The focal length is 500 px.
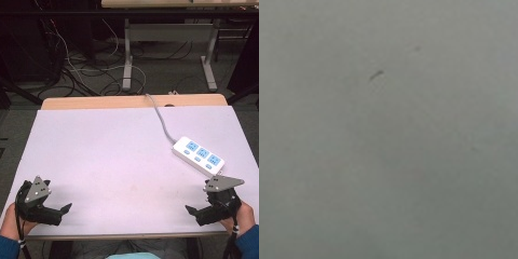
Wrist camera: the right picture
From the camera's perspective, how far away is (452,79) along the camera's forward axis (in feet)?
0.594

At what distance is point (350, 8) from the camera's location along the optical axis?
18.8 cm

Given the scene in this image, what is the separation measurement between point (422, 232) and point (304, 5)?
0.306ft

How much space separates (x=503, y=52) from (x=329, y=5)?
0.222ft

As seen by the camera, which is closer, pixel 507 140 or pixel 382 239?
pixel 382 239

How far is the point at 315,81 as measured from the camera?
17.3 centimetres

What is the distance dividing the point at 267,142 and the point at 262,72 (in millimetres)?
26

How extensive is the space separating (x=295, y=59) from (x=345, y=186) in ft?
0.164

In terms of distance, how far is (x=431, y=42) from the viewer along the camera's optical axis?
7.35 inches

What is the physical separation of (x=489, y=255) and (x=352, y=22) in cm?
9.4

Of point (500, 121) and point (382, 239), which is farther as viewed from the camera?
point (500, 121)

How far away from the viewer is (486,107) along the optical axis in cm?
17.8

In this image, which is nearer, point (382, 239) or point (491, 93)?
point (382, 239)

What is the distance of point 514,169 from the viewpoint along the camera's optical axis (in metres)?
0.170

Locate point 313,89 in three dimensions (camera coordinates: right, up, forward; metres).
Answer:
(-0.026, 0.014, 0.172)

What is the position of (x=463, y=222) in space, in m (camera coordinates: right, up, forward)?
(0.023, -0.029, 0.159)

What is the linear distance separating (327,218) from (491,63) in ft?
0.272

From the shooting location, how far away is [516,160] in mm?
171

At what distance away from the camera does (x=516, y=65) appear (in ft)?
0.616

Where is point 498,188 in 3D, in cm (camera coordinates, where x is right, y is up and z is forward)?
(3.5, -1.9, 16.6)

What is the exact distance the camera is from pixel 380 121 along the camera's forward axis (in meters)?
0.170
